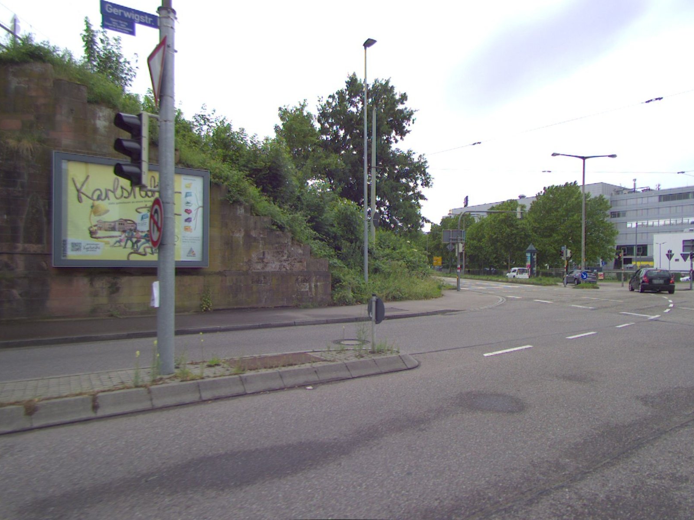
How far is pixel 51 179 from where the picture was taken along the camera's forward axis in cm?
1057

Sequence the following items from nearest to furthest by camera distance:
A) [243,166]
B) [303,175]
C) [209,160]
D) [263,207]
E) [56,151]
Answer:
[56,151], [209,160], [263,207], [243,166], [303,175]

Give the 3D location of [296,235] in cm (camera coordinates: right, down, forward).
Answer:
(-180, -82, 1508)

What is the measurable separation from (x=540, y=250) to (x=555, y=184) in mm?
11334

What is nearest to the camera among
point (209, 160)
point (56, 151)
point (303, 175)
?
point (56, 151)

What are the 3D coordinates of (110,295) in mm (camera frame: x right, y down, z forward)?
(-6420, 927, 11513)

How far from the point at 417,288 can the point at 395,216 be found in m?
22.2

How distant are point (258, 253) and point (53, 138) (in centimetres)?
627

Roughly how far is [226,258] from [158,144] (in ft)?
28.6

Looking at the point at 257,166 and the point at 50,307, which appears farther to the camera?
the point at 257,166

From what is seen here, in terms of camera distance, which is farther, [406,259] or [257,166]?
[406,259]

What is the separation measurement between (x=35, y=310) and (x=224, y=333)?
535 cm

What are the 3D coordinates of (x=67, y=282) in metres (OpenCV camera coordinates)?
(-7.25, 0.56, 10.99)

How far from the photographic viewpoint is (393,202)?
1623 inches

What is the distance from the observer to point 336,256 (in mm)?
17600

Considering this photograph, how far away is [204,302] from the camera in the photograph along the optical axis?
1295cm

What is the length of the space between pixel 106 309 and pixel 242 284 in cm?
389

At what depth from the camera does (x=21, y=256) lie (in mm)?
10498

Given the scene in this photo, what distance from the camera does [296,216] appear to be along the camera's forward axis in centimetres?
1582

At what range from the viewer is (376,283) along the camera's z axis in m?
17.4

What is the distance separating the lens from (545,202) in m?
72.7

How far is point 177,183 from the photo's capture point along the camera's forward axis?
493 inches
